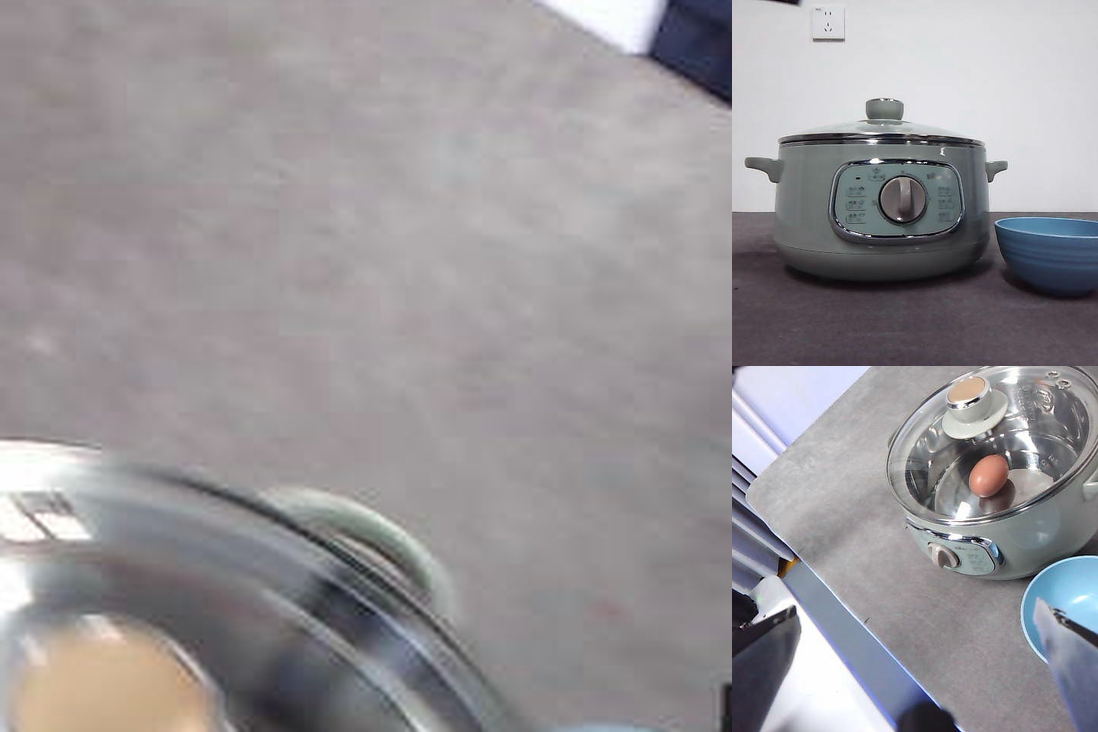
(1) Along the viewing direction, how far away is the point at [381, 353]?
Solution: 26.8 in
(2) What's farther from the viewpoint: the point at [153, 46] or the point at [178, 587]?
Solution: the point at [153, 46]
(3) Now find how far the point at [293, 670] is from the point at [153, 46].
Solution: 21.7 in
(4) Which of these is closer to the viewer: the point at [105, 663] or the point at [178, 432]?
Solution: the point at [105, 663]
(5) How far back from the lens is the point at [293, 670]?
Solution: 15.1 in
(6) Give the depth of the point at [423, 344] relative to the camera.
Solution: 27.4 in
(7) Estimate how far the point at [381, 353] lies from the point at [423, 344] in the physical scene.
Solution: 1.0 in
